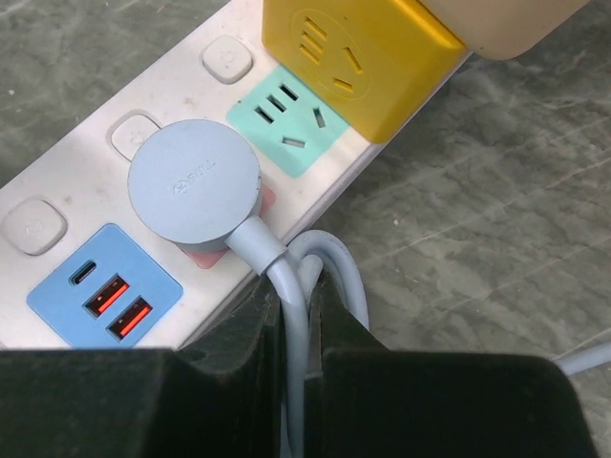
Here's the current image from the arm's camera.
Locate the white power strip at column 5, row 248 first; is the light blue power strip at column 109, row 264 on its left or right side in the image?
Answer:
right
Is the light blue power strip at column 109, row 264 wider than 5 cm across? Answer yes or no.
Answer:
No.
